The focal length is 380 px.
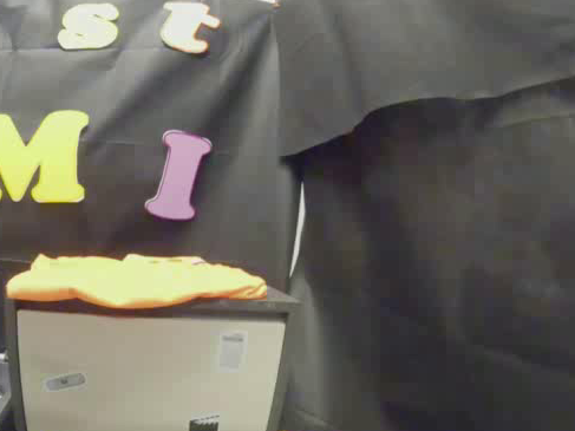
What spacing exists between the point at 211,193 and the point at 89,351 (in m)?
0.746

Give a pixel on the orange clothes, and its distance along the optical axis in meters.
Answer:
(137, 280), 0.466 meters

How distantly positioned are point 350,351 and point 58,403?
64.1cm

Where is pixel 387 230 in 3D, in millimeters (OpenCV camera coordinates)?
(209, 28, 772)

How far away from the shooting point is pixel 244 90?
114.4cm

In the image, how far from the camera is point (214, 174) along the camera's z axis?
1085 mm

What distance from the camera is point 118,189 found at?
980mm

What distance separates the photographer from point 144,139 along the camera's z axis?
101.7 centimetres

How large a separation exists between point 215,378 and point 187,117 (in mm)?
880

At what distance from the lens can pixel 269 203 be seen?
3.535 ft

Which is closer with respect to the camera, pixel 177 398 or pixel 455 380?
pixel 177 398

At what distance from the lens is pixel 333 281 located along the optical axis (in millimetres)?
916

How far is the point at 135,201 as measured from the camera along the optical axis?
3.269ft

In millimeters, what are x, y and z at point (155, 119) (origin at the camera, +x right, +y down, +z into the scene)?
(-359, -333, 1033)

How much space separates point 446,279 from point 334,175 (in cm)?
43.3

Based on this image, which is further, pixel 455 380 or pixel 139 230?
pixel 139 230

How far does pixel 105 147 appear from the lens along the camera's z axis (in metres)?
0.970

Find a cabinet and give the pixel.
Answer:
[148, 429]

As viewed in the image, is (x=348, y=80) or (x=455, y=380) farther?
(x=348, y=80)
